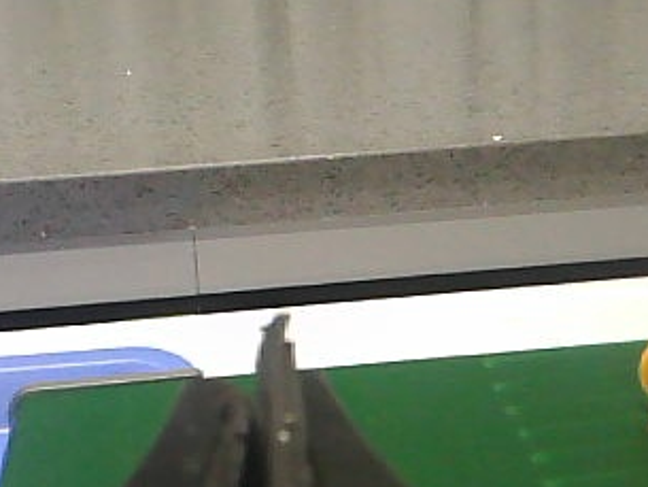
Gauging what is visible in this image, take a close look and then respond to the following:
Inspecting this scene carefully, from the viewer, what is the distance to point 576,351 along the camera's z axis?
17.49 inches

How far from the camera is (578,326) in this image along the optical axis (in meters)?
0.594

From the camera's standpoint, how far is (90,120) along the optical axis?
652 millimetres

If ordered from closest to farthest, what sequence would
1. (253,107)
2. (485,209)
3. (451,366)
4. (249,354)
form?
(451,366) → (249,354) → (485,209) → (253,107)

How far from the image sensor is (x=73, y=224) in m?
0.584

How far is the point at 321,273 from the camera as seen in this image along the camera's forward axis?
62.5 centimetres

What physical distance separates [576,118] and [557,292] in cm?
10.3

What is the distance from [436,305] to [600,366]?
192mm

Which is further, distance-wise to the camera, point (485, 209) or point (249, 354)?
point (485, 209)

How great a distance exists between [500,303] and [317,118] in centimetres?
15.7

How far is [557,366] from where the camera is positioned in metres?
0.435

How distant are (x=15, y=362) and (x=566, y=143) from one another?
0.325m

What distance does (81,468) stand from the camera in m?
0.384

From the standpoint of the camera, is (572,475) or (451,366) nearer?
(572,475)

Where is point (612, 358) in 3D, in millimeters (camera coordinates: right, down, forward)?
(118, 47, 440)

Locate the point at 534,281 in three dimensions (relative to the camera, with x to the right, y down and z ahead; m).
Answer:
(0.128, 0.023, 0.652)

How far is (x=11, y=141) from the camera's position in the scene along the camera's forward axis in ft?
2.034

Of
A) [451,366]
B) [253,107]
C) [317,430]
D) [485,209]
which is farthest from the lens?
[253,107]

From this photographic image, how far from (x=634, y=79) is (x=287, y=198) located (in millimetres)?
247

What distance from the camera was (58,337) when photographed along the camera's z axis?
59.8cm

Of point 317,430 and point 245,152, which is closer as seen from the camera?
point 317,430

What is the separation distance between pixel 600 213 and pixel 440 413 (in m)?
0.266

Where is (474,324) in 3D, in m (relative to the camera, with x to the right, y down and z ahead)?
(0.085, 0.046, 0.601)
